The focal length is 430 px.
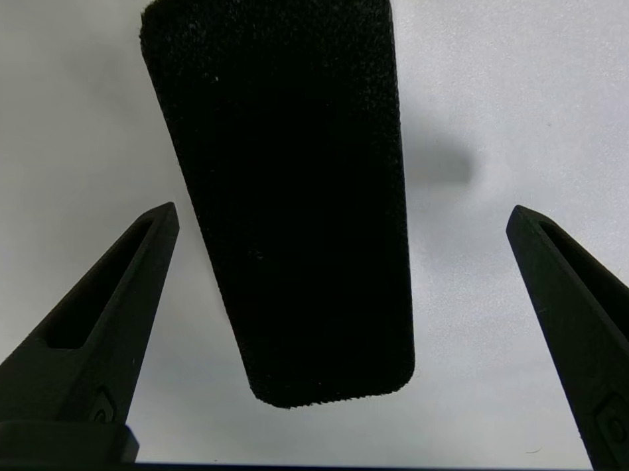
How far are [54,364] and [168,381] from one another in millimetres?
124

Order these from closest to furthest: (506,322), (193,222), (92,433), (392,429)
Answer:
(92,433) → (193,222) → (506,322) → (392,429)

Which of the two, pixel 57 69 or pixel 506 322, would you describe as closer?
pixel 57 69

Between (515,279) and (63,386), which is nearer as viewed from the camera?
(63,386)

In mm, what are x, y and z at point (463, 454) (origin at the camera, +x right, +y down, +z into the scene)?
(72, 106, 208)

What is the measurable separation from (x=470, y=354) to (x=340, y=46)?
0.137 m

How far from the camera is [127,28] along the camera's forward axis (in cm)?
12.1

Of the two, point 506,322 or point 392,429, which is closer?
point 506,322

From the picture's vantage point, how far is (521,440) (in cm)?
20.4

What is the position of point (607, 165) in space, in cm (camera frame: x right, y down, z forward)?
(9.6, -2.3, 14.3)

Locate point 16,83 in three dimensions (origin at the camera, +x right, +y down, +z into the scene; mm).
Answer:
(-90, -46, 126)

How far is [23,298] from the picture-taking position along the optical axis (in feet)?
0.530

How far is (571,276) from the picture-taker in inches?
3.51

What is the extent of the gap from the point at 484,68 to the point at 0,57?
5.60 inches

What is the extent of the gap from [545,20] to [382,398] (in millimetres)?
153

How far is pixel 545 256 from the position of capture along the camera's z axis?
0.099 meters

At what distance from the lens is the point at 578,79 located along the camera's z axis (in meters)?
0.131

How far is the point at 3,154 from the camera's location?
13.6cm

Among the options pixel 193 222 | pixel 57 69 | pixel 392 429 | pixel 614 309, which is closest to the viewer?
pixel 614 309

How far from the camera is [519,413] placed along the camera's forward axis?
19.5cm

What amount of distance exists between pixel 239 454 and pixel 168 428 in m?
0.037

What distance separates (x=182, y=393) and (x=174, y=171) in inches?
4.02

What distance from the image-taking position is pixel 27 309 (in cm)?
16.4
